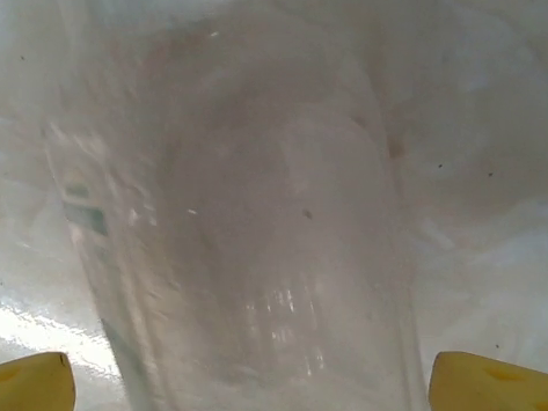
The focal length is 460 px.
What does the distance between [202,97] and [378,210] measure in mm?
62

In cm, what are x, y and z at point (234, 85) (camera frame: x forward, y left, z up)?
(12.4, 1.1, 3.3)

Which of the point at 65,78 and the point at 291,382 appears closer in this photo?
the point at 65,78

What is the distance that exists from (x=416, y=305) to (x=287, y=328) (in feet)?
0.140

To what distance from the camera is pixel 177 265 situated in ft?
0.435

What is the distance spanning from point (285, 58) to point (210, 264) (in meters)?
0.062

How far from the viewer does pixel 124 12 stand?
0.114 meters

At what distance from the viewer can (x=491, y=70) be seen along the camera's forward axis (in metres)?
0.136

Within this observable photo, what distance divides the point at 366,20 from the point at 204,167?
0.060 m

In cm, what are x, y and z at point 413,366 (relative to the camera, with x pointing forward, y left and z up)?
(15.6, -4.7, -5.4)

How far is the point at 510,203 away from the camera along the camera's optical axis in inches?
5.81

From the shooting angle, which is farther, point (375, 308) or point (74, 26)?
point (375, 308)

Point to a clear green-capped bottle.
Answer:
(249, 210)

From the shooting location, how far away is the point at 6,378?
0.250ft

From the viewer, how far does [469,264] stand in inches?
5.92

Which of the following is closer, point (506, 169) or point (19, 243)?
point (19, 243)

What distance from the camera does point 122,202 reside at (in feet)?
0.412

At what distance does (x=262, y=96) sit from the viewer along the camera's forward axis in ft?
0.412
